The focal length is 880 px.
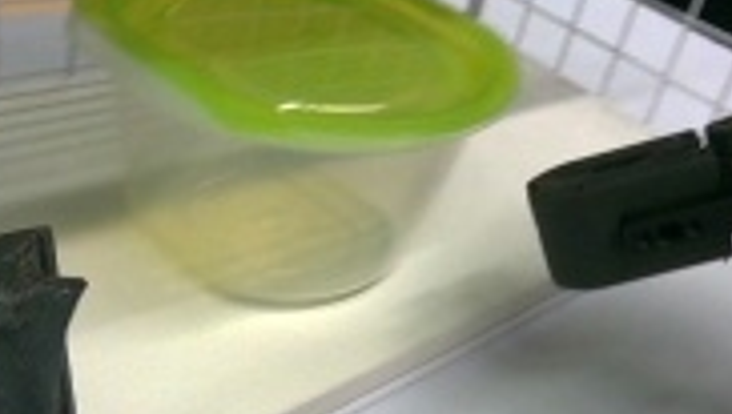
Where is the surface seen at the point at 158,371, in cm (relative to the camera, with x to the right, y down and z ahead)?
(-4.6, 3.7, 19.7)

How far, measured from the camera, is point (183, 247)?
0.221 meters

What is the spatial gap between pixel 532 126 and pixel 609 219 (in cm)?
16.7

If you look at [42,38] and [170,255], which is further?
[42,38]

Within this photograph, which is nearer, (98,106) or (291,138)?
(291,138)

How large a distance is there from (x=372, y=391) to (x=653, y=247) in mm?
81

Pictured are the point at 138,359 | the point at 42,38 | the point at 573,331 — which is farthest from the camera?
the point at 42,38

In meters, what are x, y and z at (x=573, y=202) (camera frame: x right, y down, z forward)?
(0.044, -0.001, 0.183)

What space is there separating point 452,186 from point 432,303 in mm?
63

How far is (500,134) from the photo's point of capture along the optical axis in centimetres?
33.2

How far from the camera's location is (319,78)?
208mm

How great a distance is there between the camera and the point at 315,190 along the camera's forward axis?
0.195 meters

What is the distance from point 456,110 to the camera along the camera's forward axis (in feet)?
0.647

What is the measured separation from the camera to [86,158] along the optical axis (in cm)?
25.9

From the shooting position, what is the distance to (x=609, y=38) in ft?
1.592

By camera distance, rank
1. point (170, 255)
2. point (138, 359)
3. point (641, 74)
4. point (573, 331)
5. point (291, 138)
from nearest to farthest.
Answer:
point (291, 138), point (138, 359), point (170, 255), point (573, 331), point (641, 74)

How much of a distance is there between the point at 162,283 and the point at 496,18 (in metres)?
0.278

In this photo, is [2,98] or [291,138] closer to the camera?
[291,138]

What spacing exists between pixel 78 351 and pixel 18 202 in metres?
0.058

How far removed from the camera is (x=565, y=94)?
0.377 m

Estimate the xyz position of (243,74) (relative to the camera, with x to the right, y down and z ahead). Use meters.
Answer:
(-0.027, -0.030, 0.200)

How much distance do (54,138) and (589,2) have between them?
371 millimetres

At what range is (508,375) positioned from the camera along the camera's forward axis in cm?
24.3
